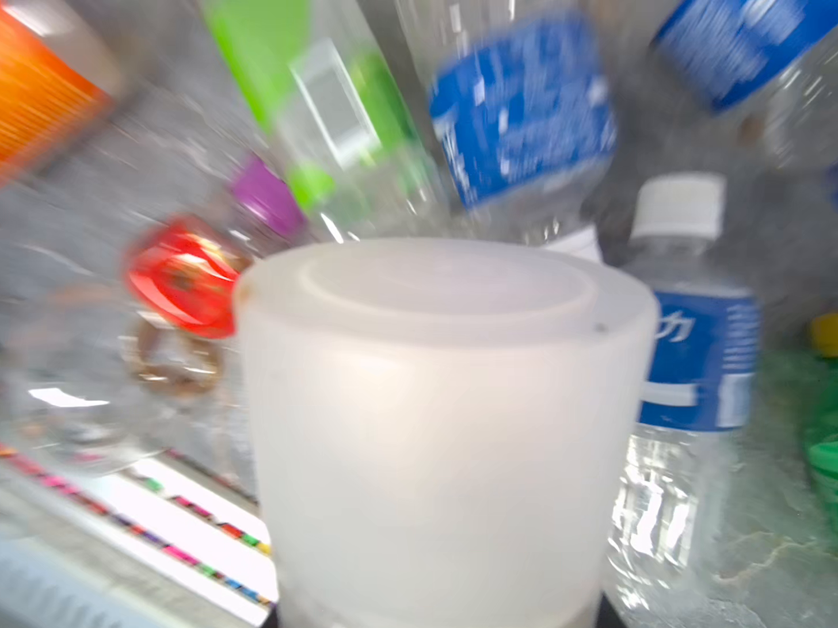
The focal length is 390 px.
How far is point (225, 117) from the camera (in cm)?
19.4
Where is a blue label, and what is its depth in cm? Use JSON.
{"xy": [520, 102], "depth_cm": 13.0}
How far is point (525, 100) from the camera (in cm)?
13.0
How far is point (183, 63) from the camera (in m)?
0.192
